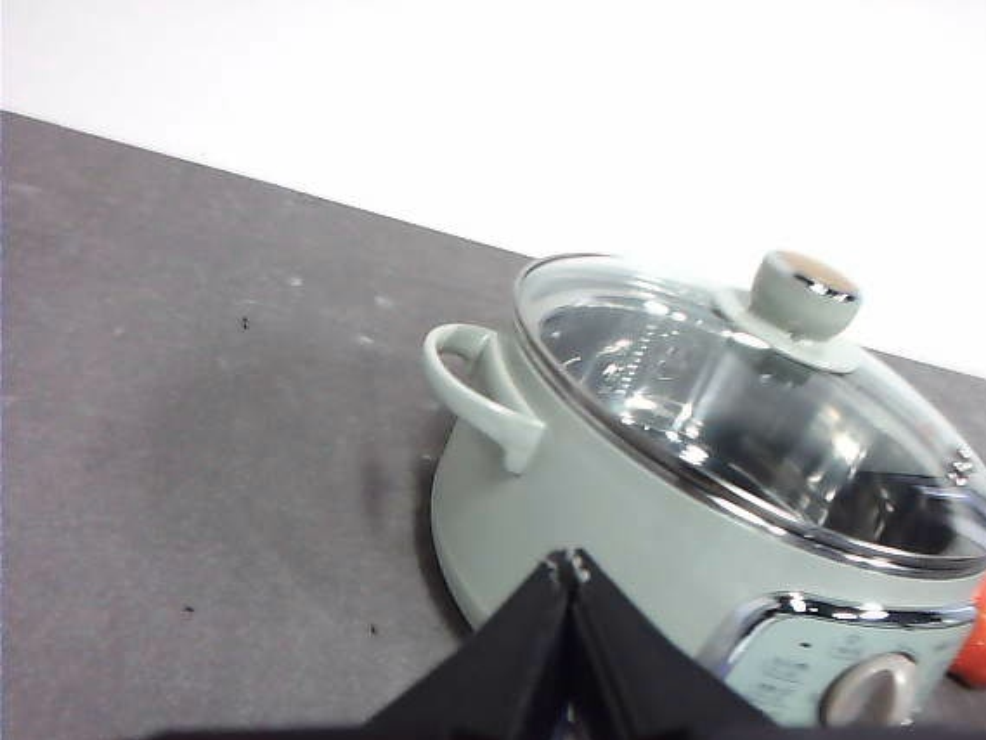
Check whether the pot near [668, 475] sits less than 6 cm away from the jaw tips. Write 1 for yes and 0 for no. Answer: 0
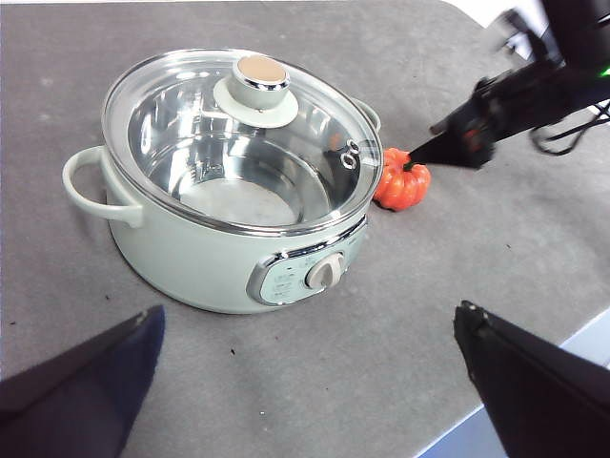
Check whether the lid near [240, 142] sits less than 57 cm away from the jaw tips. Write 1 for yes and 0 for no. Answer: 1
